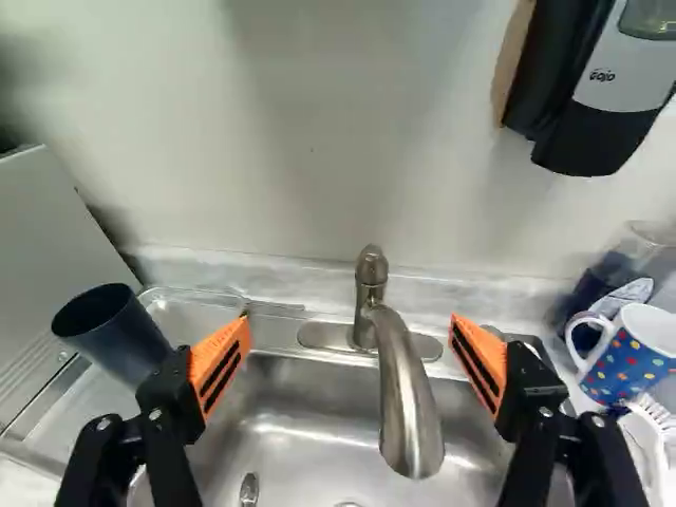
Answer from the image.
**Question:** How far is the spot at (137, 264) from where the picture was taken, in centimeters? Tell me briefly.
**Answer:** The spot at (137, 264) is at a depth of 54.2 cm.

**Question:** Okay, the spot at (168, 465) versus the spot at (599, 164): which one's closer to the camera? Answer in a sentence.
**Answer:** Out of the spot at (168, 465) and the spot at (599, 164), closest to the camera is the spot at (168, 465).

**Question:** Give me the range from the camera to the spot at (605, 249). Give it in centimeters. Answer in a sentence.
**Answer:** From the lens, the spot at (605, 249) is about 39.4 cm away.

